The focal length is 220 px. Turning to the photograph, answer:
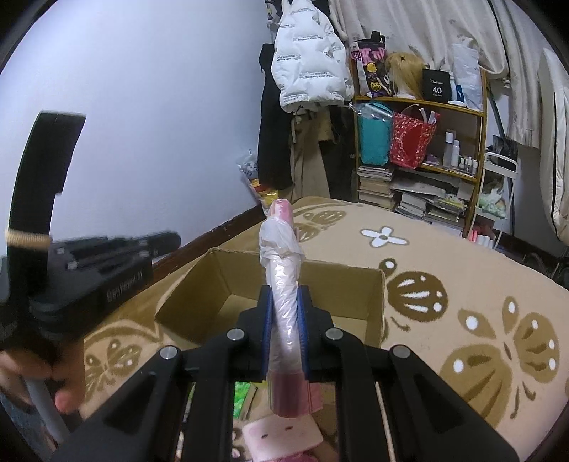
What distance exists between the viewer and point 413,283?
336mm

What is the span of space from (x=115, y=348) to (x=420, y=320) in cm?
54.5

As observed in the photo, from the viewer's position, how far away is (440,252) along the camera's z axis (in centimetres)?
39.0

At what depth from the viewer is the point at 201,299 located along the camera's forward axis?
0.985 ft

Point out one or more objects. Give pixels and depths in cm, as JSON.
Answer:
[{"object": "box", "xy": [213, 284], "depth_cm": 32.4}, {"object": "pink roll", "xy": [282, 295], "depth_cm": 11.5}]

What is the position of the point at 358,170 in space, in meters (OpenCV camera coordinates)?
(0.403, -0.357, 1.103)

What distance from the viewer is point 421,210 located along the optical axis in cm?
100.4

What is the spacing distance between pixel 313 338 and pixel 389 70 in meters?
1.251

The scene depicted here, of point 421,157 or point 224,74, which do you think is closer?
point 421,157

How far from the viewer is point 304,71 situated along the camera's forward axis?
2.354 feet

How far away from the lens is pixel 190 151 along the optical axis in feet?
3.406

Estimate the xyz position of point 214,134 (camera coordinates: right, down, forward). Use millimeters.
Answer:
(-387, -566, 1089)

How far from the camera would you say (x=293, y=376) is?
3.63 inches

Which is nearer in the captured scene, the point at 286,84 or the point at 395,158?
the point at 286,84

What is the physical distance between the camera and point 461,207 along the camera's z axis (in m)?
0.846

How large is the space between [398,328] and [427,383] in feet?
0.915

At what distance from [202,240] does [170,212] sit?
0.895ft

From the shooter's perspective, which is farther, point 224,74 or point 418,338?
point 224,74
